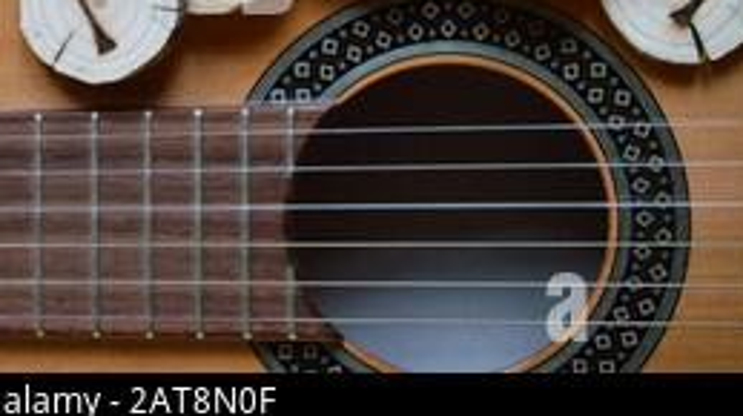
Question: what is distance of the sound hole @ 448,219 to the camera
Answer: Roughly 67.8 centimeters from the viewpoint.

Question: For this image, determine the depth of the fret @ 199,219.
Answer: Roughly 59.8 centimeters from the viewpoint.

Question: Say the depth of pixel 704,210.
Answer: It's roughly 59.5 centimeters from the lens.

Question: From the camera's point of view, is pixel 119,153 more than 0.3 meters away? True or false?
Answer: True.

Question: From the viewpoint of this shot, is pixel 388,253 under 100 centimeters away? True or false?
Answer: True.

